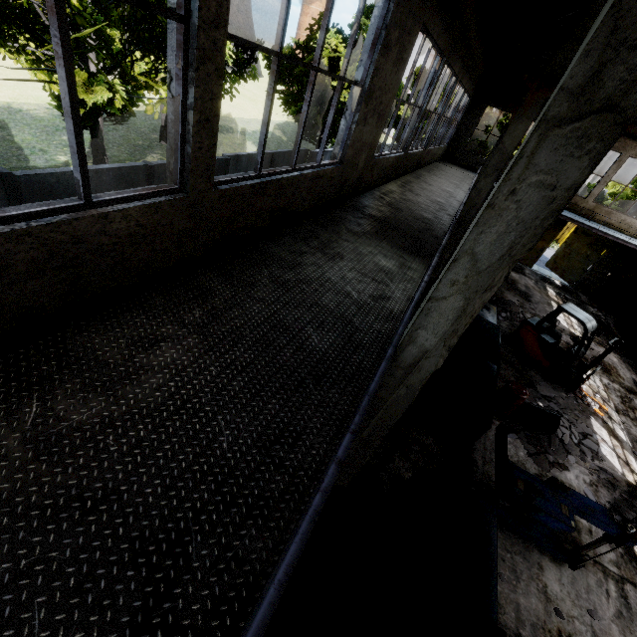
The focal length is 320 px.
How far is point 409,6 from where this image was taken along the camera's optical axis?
5477mm

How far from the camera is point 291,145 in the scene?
32.1 metres

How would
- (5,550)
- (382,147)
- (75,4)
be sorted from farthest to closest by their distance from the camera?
(75,4) > (382,147) > (5,550)

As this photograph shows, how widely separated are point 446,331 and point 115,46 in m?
15.1

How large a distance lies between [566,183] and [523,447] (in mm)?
8992

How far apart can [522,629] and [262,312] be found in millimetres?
7138

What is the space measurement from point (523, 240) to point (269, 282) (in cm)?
275

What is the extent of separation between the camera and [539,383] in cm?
1154

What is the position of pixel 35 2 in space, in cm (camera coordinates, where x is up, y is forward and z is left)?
(850, 857, 762)

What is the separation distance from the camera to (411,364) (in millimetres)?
3402

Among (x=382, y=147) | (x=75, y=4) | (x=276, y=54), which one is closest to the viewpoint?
(x=276, y=54)

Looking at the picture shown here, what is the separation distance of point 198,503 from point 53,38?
2891 mm

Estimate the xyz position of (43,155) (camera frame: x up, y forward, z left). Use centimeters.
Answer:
(752, 1472, 1272)

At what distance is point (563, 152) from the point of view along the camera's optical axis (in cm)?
213

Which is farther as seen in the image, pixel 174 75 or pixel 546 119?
pixel 174 75

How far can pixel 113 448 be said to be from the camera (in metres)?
2.08

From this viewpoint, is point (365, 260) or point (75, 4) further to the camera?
point (75, 4)

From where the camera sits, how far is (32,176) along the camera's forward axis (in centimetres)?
588

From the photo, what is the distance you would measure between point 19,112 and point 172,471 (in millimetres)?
25544

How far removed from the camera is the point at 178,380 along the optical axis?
2604 millimetres

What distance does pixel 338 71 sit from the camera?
1781cm

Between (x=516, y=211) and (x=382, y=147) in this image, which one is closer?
(x=516, y=211)

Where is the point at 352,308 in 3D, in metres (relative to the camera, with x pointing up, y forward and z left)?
(0.14, 4.20, -0.45)
